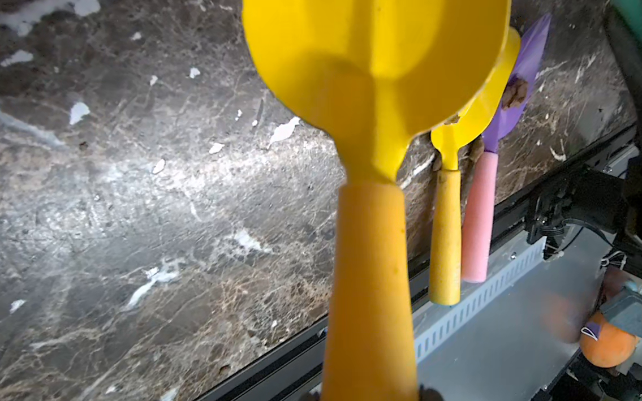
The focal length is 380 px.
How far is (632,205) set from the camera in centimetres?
18.0

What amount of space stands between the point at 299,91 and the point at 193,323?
0.504ft

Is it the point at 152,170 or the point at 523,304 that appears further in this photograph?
the point at 523,304

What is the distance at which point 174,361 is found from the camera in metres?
0.218

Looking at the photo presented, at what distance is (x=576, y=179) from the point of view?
1.459 feet

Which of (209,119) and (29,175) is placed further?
(209,119)

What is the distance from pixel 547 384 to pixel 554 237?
1.521 ft

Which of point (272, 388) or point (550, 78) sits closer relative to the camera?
point (272, 388)

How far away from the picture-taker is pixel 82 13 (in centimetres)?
14.4

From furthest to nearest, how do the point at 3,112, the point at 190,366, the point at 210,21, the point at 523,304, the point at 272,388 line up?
the point at 523,304 → the point at 272,388 → the point at 190,366 → the point at 210,21 → the point at 3,112

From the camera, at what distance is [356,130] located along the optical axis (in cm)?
10.6

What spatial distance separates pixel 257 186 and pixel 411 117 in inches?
4.66

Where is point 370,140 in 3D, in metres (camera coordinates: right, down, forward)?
(0.014, -0.016, 0.103)

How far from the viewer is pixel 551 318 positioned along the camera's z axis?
0.626m

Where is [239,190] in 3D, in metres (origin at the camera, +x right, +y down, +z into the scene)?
(-0.041, -0.005, 0.204)

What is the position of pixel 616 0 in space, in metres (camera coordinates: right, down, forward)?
(0.107, -0.068, 0.125)

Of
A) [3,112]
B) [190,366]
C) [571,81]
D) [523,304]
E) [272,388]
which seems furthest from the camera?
[523,304]

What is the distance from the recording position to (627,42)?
134mm

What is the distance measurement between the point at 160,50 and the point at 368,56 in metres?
0.096

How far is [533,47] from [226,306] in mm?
296

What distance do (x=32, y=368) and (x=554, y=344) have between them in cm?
79.9

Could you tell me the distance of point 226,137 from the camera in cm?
18.9

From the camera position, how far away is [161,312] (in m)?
0.203
